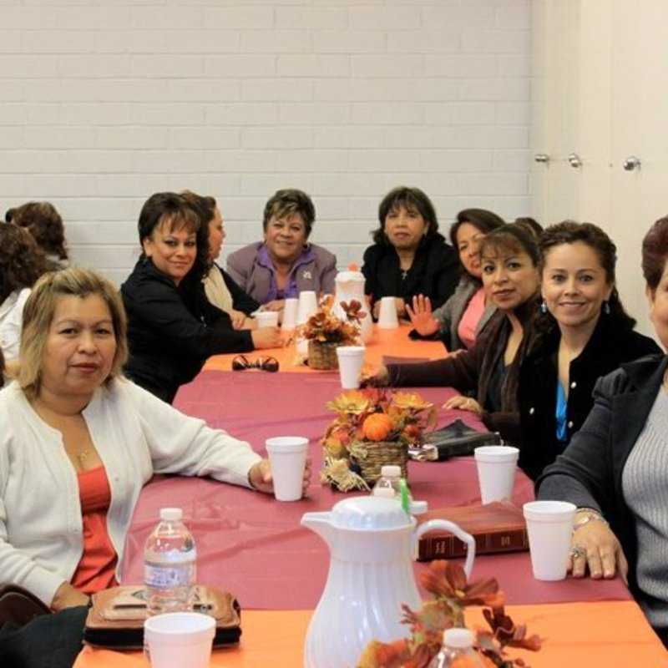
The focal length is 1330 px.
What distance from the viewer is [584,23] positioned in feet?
20.9

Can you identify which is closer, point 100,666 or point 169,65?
point 100,666

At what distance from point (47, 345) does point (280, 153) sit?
5112 millimetres

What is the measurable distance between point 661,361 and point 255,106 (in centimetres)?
566

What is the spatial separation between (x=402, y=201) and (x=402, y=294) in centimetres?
50

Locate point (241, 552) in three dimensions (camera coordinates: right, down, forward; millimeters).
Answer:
(-172, 408, 2480)

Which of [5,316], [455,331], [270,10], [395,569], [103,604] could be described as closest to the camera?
[395,569]

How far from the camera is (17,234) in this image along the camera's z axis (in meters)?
5.16

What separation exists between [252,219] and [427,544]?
5.89 metres

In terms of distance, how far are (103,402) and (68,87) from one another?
524 cm

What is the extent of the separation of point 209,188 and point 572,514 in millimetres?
6138

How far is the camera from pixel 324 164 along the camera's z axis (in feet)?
26.5

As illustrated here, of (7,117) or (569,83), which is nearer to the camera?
(569,83)

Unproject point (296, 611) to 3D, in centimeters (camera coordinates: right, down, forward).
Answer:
(-6, 44, 212)

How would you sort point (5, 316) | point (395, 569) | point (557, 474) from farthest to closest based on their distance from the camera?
1. point (5, 316)
2. point (557, 474)
3. point (395, 569)

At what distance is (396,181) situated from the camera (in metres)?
8.10

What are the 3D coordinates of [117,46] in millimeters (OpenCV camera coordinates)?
(-1306, -1734, 8000)

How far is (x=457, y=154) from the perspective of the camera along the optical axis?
8.10 m

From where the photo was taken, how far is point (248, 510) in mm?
2791

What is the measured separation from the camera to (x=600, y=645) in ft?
6.37

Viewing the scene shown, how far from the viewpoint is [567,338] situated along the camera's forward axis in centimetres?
381

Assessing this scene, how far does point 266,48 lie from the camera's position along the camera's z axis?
7988 mm
